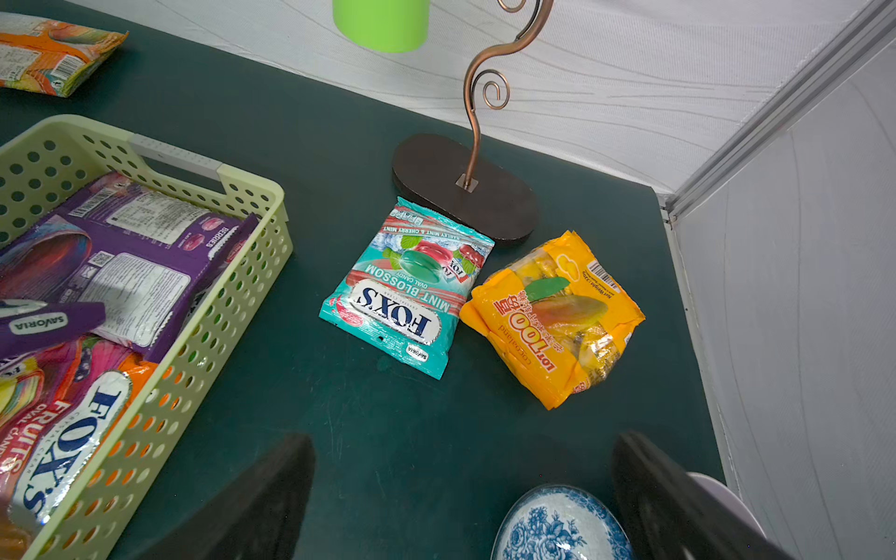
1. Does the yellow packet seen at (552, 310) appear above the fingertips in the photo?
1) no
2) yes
2) yes
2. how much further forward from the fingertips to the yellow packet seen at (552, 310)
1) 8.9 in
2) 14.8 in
1) 8.9 in
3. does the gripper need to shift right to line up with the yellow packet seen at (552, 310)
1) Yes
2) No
1) Yes
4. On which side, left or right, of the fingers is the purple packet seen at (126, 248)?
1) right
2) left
2) left
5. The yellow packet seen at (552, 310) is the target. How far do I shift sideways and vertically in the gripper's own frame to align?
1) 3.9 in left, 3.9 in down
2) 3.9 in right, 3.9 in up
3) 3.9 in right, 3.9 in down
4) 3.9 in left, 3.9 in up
3) 3.9 in right, 3.9 in down
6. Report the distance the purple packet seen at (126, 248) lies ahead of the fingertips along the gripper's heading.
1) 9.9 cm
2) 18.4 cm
2) 18.4 cm
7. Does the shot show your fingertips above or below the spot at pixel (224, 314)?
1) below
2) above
1) below
